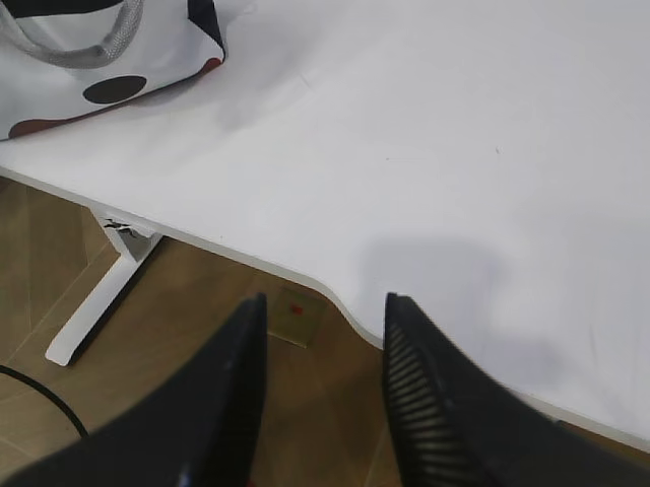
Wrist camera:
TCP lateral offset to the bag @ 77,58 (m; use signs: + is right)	-0.166
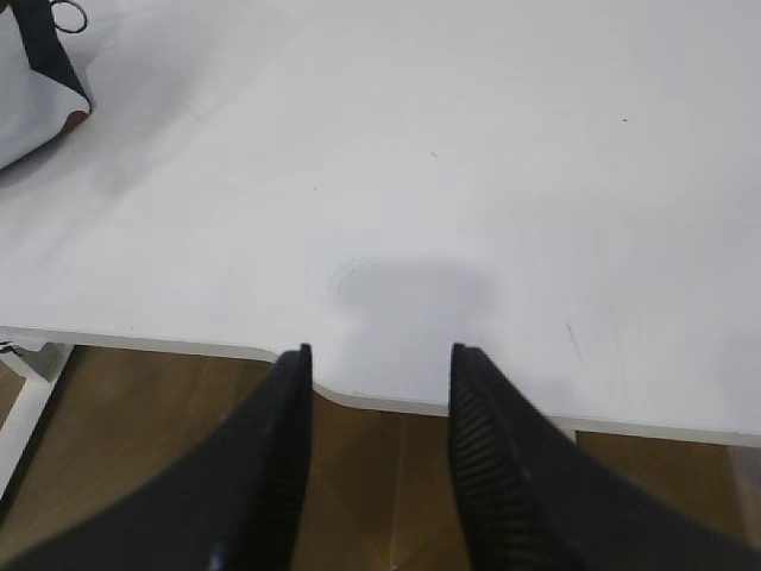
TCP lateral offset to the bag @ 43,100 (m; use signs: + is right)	-0.247
